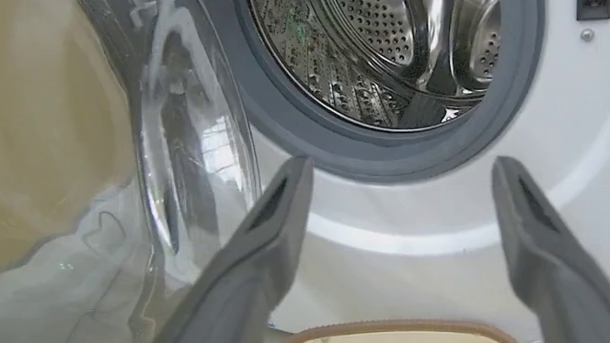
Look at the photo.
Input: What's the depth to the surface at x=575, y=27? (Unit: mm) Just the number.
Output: 281
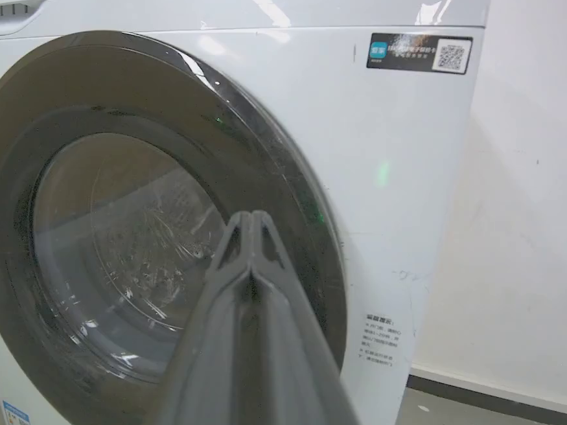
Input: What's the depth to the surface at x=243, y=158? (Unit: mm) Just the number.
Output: 244
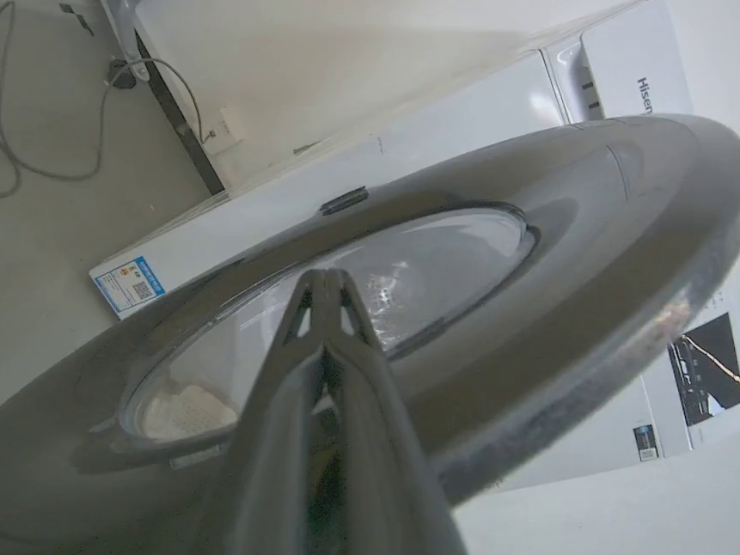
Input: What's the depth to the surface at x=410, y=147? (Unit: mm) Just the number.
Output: 498
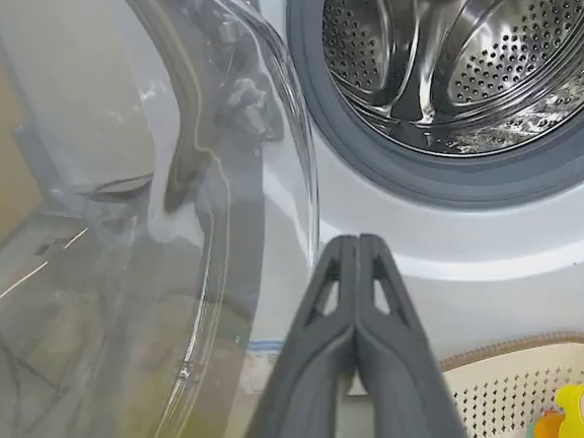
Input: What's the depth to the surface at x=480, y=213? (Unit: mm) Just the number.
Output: 479
